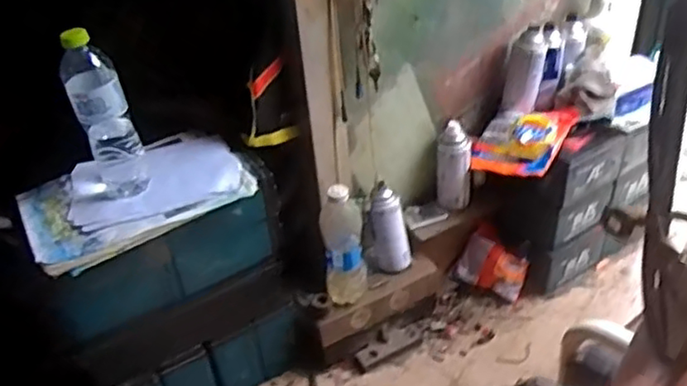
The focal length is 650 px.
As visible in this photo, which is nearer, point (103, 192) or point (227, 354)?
point (103, 192)

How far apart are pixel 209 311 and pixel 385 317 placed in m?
0.326

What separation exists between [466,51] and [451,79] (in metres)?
0.054

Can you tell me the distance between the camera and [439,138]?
3.762 feet

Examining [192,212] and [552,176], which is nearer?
[192,212]

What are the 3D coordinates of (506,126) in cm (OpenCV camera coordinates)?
(29.3, -12.0, 116.3)

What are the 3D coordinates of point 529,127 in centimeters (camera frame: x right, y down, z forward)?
(32.8, -11.5, 114.4)

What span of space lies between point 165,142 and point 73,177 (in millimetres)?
145

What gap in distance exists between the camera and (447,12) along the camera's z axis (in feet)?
3.553

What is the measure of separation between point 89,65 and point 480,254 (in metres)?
0.784

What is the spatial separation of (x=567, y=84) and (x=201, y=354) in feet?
2.615

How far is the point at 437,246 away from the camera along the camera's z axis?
3.914 feet

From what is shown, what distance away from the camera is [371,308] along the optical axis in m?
1.124

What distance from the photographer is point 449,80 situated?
3.771ft

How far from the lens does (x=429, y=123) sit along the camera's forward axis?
3.774 ft

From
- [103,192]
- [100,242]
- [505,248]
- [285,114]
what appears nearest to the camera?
[100,242]

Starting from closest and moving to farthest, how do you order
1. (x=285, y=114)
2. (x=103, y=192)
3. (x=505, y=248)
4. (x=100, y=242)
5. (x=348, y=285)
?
(x=100, y=242) → (x=103, y=192) → (x=285, y=114) → (x=348, y=285) → (x=505, y=248)

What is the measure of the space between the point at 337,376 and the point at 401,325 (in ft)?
0.491

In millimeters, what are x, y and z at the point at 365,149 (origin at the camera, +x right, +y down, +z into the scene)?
(36, -72, 1076)

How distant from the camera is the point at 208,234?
90.9 centimetres

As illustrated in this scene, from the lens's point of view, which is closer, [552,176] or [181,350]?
[181,350]

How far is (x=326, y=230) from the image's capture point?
3.370 ft

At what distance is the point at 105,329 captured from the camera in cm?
90.2
